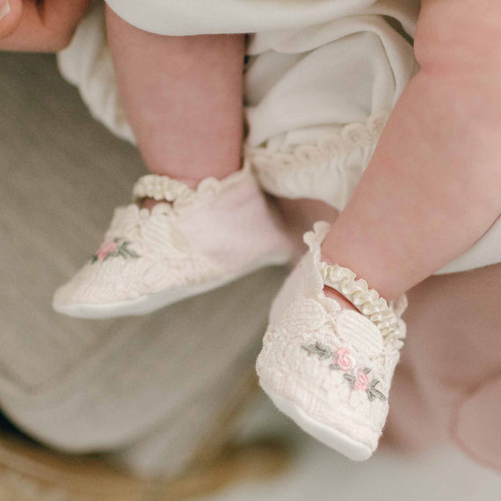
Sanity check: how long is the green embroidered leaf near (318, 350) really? 11 mm
